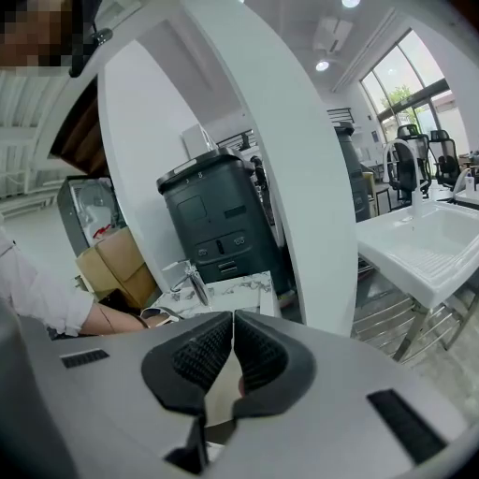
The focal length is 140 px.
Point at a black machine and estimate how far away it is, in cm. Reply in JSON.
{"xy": [221, 224], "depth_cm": 77.0}
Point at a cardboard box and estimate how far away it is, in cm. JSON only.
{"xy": [117, 266], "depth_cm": 67.5}
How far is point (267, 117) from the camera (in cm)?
30.7
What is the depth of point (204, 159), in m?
0.63
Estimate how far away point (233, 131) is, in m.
4.59
